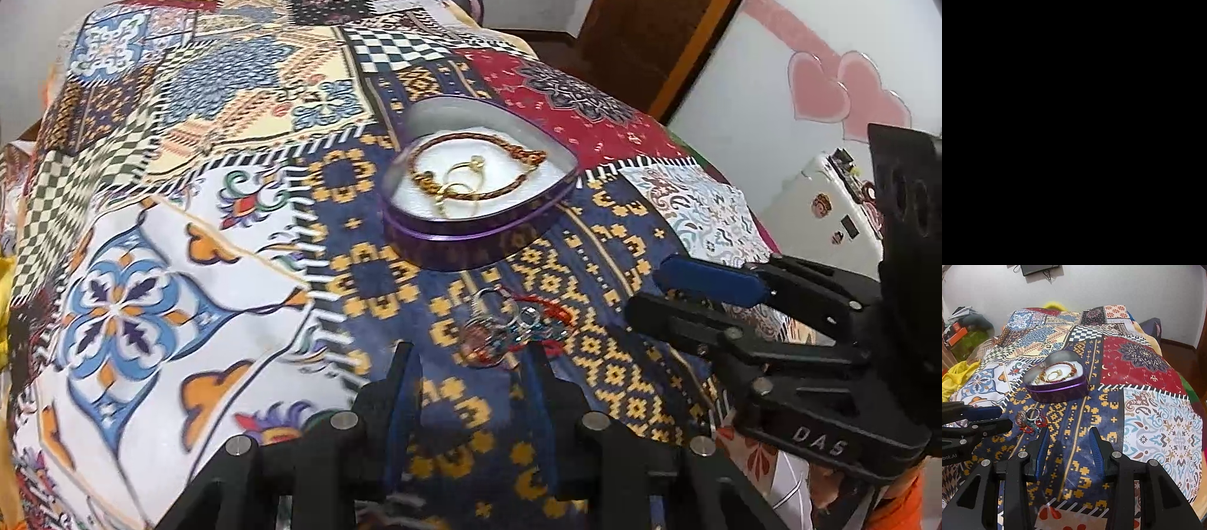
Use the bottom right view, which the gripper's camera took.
Q: In this picture, how far from the camera is the surface at (1139, 441)?
A: 4.5 in.
Q: In this picture, how far from the camera is the patchwork bedspread at pixel (1163, 428)?
A: 4.5 in.
Q: In this picture, how far from the camera is the purple heart-shaped tin at pixel (1057, 391)?
A: 6.5 in.
Q: In this picture, how far from the camera is the surface at (969, 385)?
A: 7.9 in.
